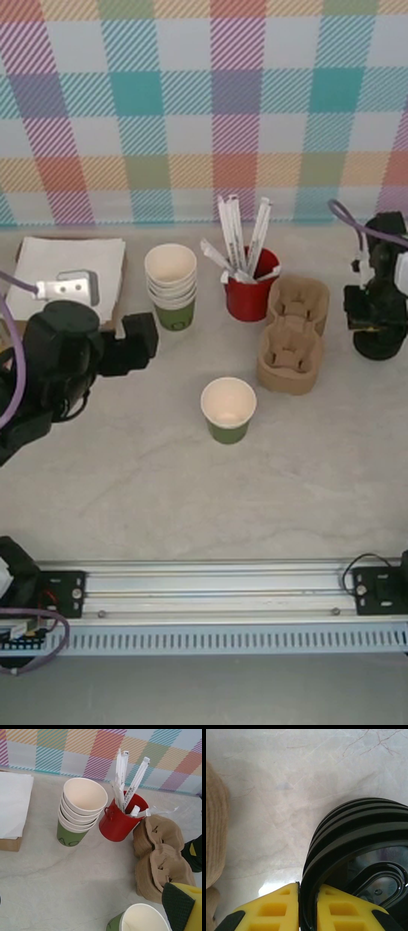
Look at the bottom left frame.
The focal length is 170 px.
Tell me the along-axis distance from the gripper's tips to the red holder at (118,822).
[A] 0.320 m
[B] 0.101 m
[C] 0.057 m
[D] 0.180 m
A

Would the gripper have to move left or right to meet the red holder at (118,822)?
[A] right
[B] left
A

